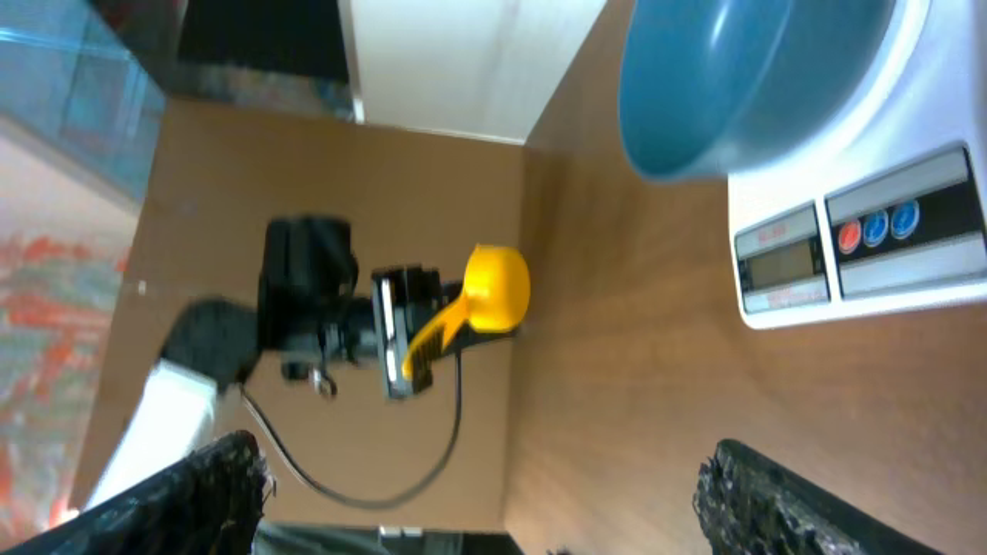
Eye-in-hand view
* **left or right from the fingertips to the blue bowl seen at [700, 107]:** right
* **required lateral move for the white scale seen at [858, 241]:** right
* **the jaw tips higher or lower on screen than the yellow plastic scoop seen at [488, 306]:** lower
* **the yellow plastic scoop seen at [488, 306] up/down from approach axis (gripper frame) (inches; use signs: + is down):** 4
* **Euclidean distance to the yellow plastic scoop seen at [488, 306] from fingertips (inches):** 10
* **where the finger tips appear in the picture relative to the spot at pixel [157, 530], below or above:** above
